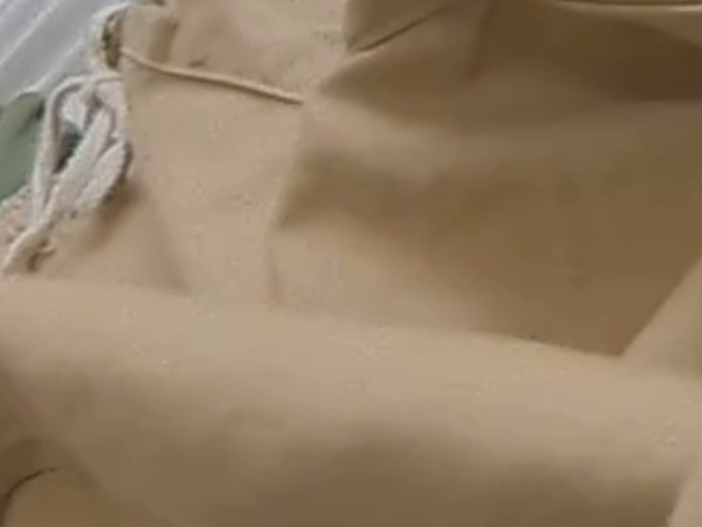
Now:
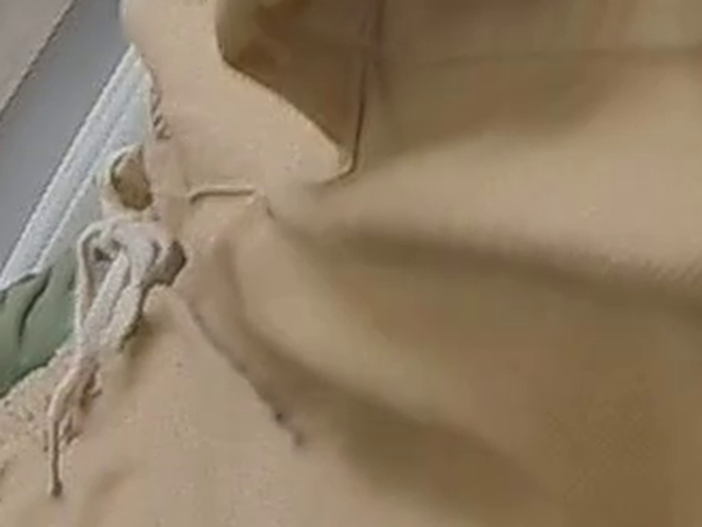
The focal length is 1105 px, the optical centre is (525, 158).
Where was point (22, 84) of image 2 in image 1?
out of view
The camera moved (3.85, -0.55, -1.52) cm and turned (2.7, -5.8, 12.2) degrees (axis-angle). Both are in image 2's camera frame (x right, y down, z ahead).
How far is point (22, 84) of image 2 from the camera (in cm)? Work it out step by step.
In image 1: out of view, so can't triangulate
Depth ~ 108.6 cm
